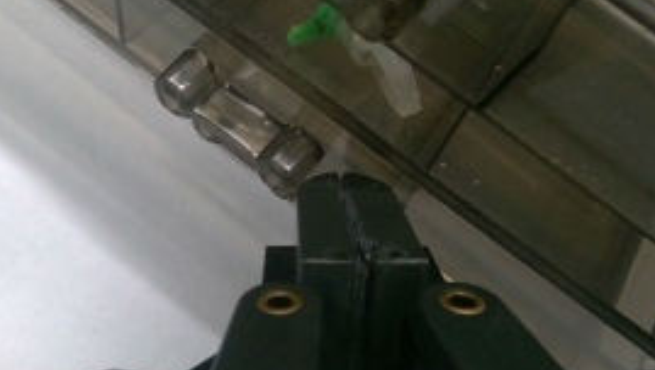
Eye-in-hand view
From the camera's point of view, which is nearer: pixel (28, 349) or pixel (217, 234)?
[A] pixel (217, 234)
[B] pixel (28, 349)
B
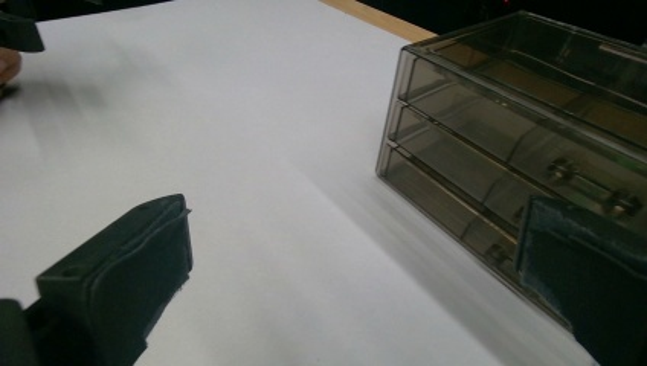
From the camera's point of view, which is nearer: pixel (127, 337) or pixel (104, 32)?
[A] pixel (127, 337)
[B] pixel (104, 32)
A
